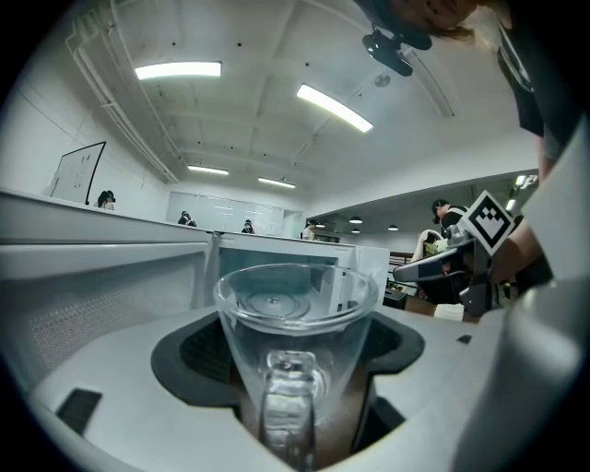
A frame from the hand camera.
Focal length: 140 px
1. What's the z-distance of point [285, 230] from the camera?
558.6 centimetres
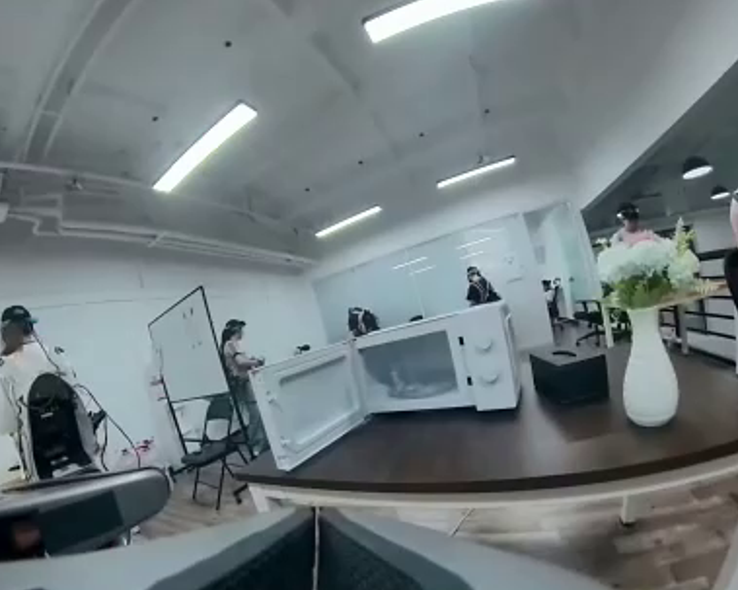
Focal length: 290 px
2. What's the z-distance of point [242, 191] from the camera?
468.0 centimetres
